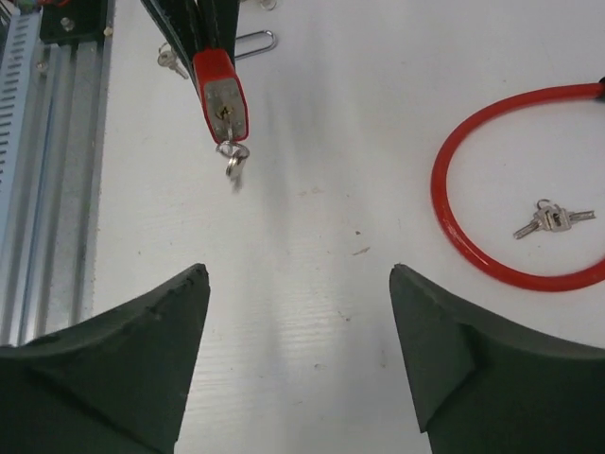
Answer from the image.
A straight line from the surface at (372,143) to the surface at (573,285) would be 19.7 centimetres long.
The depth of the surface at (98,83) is 38.9 centimetres.
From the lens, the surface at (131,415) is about 8.2 centimetres away.
